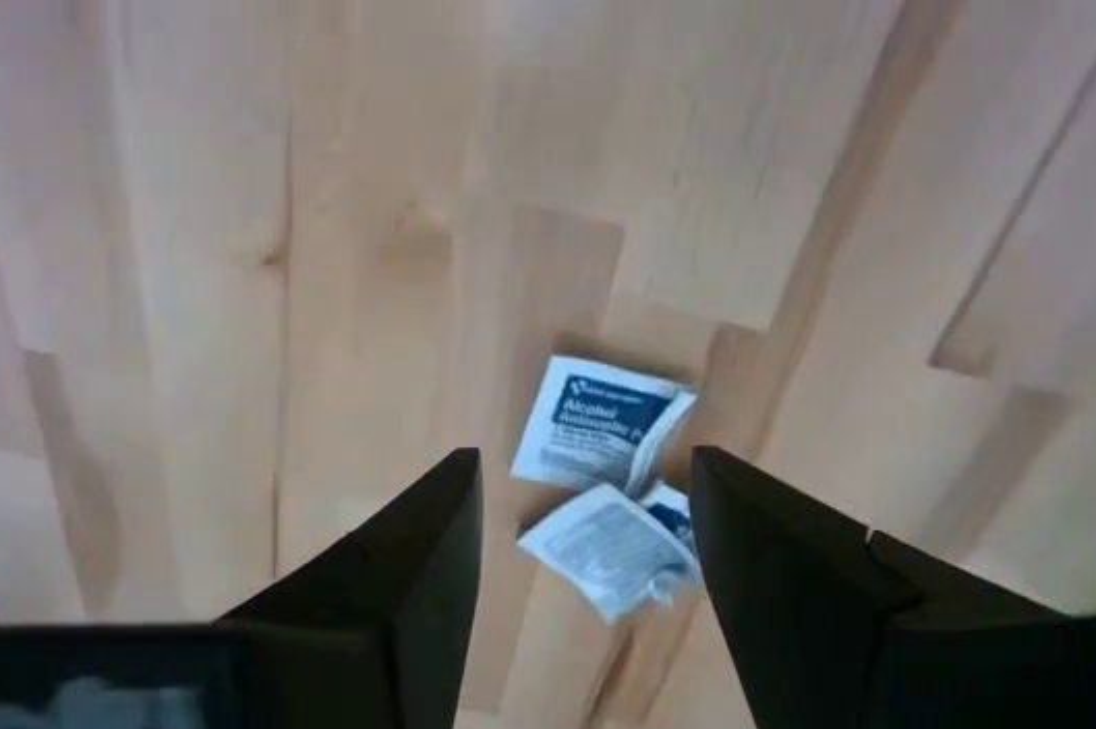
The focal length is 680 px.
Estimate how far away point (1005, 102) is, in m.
0.147
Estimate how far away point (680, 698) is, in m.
0.265
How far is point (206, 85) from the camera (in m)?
0.165
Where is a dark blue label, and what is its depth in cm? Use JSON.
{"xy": [603, 406], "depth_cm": 19.6}
